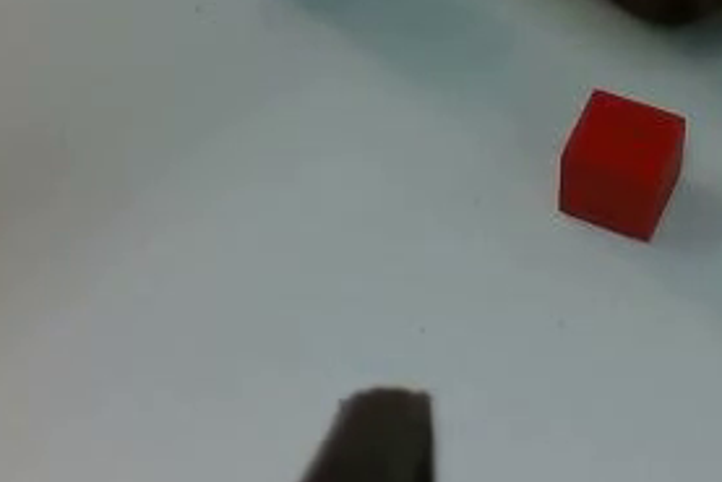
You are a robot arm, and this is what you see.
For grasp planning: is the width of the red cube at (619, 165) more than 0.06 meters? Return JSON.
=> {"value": false}
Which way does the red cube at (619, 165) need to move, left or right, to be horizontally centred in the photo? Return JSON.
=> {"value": "left"}
